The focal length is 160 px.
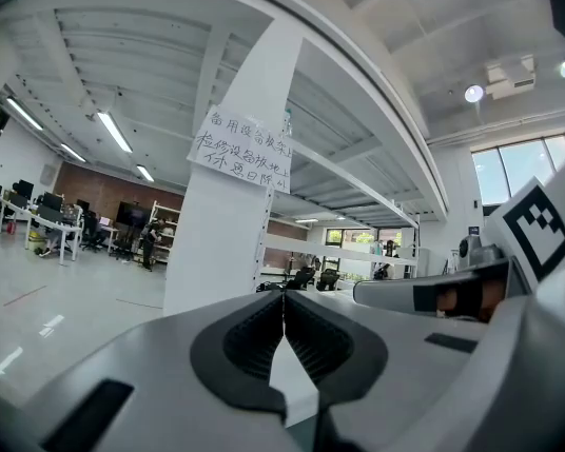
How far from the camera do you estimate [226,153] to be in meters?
0.375

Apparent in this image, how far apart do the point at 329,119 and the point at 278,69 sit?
52.54 inches

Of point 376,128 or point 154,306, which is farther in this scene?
point 154,306

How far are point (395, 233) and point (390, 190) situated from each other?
2.179 meters

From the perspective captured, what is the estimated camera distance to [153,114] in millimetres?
1594

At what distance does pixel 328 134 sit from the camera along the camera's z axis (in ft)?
5.884

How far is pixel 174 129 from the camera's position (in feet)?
6.455

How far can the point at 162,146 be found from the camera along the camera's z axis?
2.523m

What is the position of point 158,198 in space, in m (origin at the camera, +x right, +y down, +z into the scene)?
(-3.816, -0.782, 4.119)

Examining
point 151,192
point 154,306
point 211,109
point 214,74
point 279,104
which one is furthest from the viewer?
point 151,192

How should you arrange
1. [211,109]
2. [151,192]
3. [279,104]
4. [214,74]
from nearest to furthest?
[211,109] < [279,104] < [214,74] < [151,192]

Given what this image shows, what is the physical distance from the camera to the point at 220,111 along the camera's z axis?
376 millimetres

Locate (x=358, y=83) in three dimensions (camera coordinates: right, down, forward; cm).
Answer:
(56.3, -102.9, 83.0)

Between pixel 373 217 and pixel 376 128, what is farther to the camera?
pixel 373 217

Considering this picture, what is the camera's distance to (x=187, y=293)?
1.116ft

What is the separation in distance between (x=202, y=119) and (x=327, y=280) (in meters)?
4.243

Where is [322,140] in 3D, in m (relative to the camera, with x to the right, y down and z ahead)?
(0.538, -1.152, 1.933)

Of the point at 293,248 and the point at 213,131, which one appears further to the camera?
the point at 293,248

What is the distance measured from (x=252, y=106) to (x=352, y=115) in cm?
153.8

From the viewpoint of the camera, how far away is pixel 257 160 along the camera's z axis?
1.405 ft

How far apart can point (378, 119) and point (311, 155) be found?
41.38 inches

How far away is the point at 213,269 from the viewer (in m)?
0.376

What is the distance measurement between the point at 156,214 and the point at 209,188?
209.97 inches
